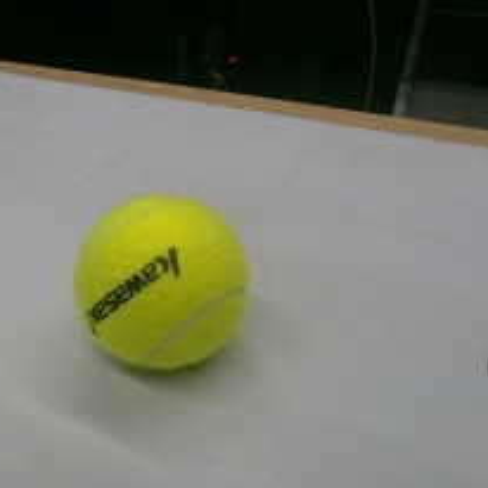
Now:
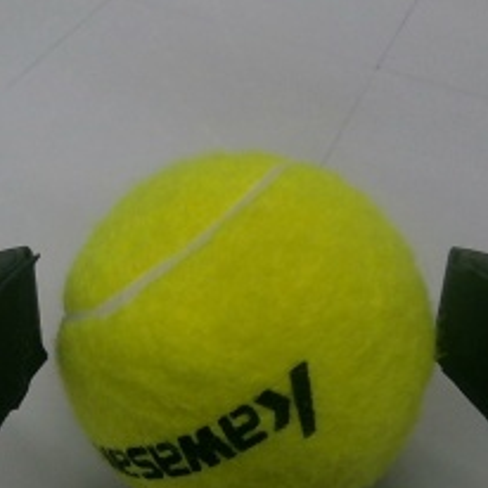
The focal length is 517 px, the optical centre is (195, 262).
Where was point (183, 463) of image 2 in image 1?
[126, 293]
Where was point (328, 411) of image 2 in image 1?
[185, 267]
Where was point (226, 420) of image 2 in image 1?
[143, 269]
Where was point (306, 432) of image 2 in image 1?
[176, 275]
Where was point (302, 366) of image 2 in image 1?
[172, 247]
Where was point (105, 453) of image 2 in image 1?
[92, 312]
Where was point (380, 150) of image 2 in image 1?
[265, 238]
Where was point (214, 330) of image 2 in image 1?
[140, 235]
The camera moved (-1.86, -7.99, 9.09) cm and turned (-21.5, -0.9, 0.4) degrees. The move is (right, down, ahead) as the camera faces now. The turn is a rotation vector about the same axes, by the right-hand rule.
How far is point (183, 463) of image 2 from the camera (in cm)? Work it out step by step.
Match in image 1: (126, 293)
Lens distortion: small
Without the rotation = (126, 293) rotated by (21.5, 0.9, -0.4) degrees = (131, 94)
Shift in y = 94 - 463 = -369 px
Pixels from centre = 94 - 262 = -168 px
Depth = (focal length · move down - pixels from centre · move ahead) / shift = (517 · (-7.99) - (-168) · 9.09) / (-369) = (-4130.83 - (-1527.12)) / (-369) = -2603.71 / (-369) = 7.1 cm
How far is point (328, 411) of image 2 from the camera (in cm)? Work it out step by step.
Match in image 1: (185, 267)
Lens distortion: small
Without the rotation = (185, 267) rotated by (21.5, 0.9, -0.4) degrees = (192, 64)
Shift in y = 64 - 411 = -347 px
Pixels from centre = 64 - 262 = -198 px
Depth = (focal length · move down - pixels from centre · move ahead) / shift = (517 · (-7.99) - (-198) · 9.09) / (-347) = (-4130.83 - (-1799.82)) / (-347) = -2331.01 / (-347) = 6.7 cm
